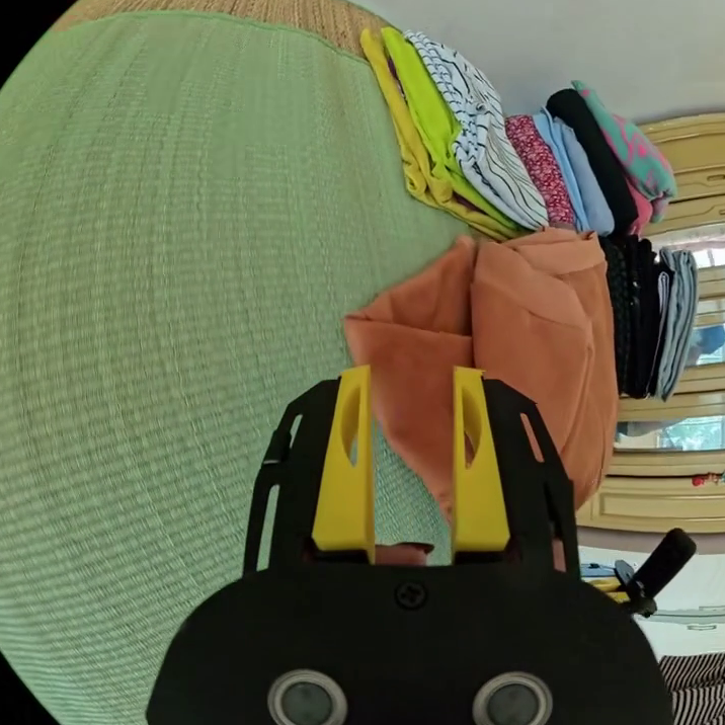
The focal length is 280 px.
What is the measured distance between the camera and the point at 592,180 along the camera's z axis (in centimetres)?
51.2

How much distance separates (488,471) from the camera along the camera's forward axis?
0.234ft

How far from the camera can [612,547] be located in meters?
0.954

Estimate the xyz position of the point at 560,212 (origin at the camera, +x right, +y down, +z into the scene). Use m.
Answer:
(0.482, -0.397, 0.550)

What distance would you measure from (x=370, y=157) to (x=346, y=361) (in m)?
0.257

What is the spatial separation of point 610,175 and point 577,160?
10.0 cm

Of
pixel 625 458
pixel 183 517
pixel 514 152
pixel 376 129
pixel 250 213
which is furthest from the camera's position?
pixel 625 458

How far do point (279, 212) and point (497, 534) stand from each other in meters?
0.277

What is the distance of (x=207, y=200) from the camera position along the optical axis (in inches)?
7.94

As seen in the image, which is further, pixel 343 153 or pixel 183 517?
pixel 343 153

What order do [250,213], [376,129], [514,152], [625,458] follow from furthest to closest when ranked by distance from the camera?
[625,458], [514,152], [376,129], [250,213]

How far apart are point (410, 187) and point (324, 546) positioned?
390 millimetres

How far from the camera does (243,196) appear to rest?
0.720 feet

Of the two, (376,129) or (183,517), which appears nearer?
(183,517)

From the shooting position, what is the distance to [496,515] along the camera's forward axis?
60 millimetres

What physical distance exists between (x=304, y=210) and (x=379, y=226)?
92mm

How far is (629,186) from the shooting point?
1.510 feet

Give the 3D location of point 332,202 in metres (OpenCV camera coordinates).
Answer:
(-0.035, -0.163, 0.267)

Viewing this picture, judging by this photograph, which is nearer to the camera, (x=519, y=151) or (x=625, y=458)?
(x=519, y=151)

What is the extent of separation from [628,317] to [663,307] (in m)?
0.126

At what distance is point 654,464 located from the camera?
80.3cm

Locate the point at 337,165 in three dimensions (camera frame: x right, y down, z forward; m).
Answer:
(-0.035, -0.216, 0.275)

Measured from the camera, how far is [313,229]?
10.00 inches
